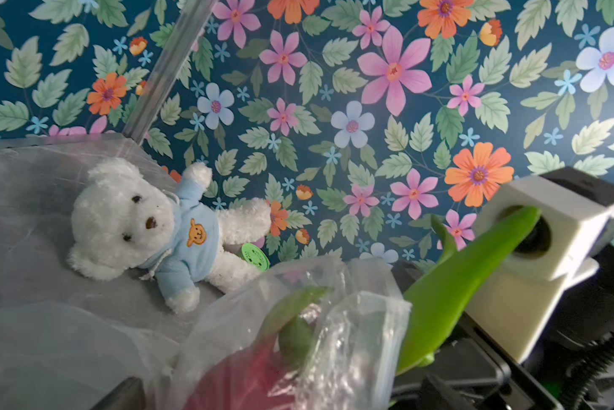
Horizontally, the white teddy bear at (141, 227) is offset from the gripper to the left.
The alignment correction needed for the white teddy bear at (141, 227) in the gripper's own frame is 18 cm left and 7 cm down.
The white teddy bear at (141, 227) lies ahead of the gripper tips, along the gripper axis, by 25 cm.
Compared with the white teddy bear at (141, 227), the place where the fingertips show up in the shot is lower.
